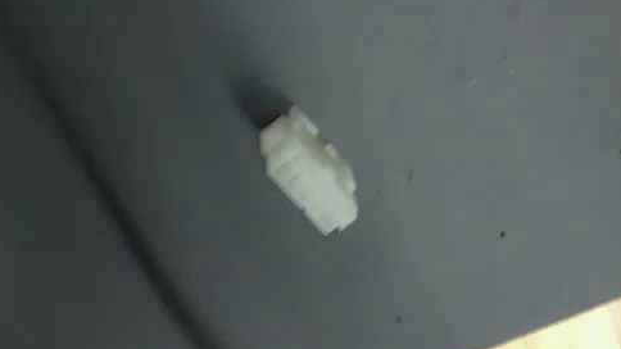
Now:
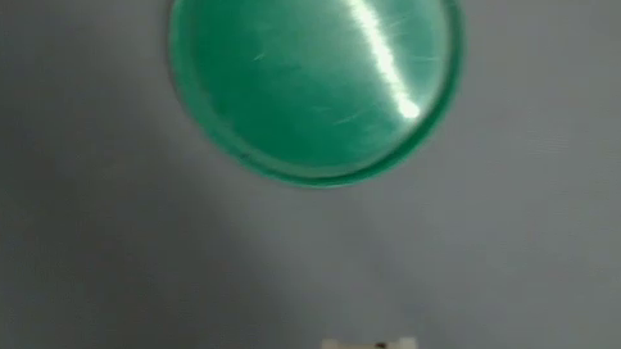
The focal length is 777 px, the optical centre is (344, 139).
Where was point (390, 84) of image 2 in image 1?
out of view
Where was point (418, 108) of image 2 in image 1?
out of view
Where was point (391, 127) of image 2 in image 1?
out of view
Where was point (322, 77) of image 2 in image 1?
out of view
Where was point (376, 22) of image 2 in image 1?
out of view
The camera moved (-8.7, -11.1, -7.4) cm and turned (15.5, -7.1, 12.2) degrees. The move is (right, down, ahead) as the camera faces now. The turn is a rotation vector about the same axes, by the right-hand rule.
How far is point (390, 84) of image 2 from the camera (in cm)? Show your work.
Match in image 1: out of view, so can't triangulate
Depth ≈ 24.3 cm
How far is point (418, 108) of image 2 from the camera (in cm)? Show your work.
Match in image 1: out of view, so can't triangulate
Depth ≈ 24.5 cm
